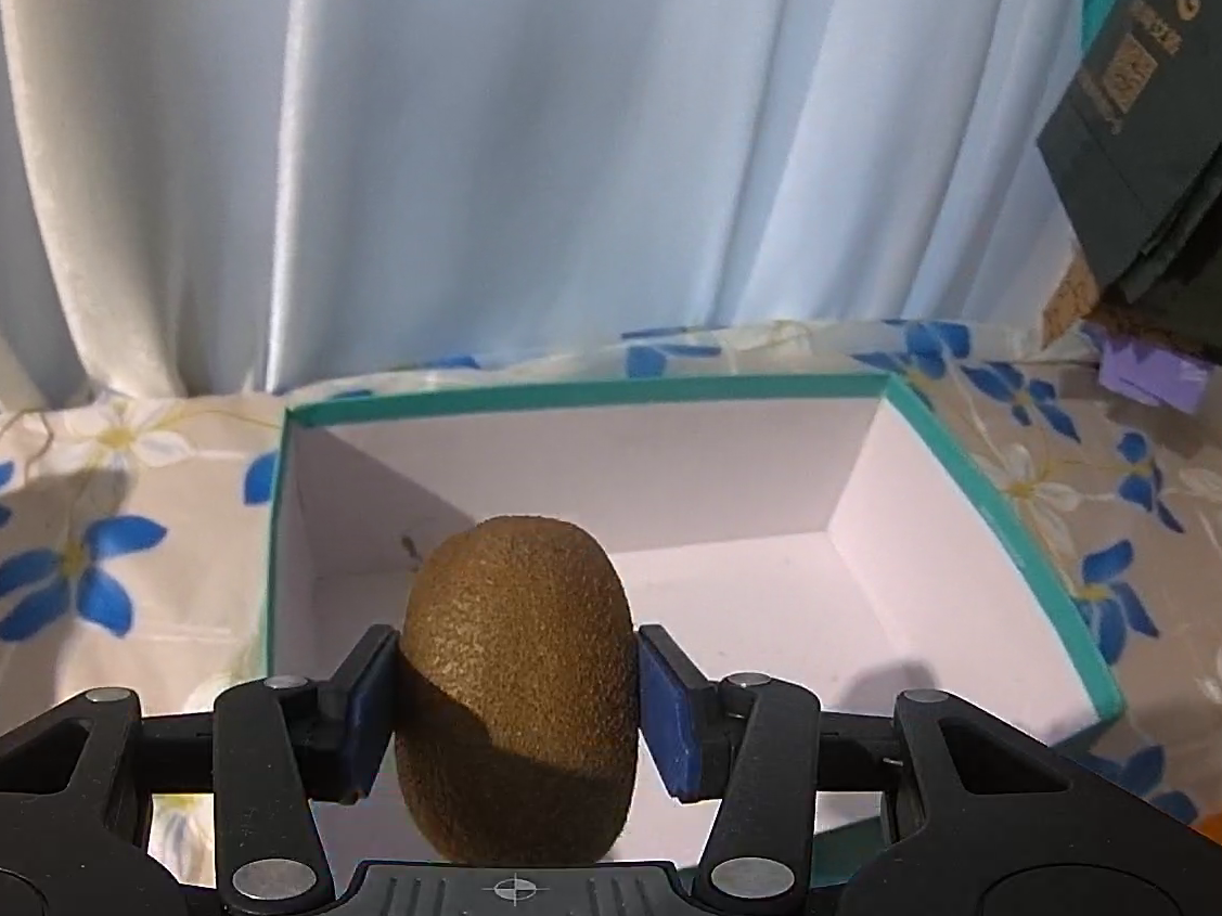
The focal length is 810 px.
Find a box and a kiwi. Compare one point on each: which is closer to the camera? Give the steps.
Box: at (801, 527), depth ≈ 42.4 cm
Kiwi: at (518, 644), depth ≈ 12.3 cm
Comparison: 12.3 < 42.4
Answer: kiwi
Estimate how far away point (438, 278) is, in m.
0.50
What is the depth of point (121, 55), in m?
0.34
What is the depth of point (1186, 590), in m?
0.40
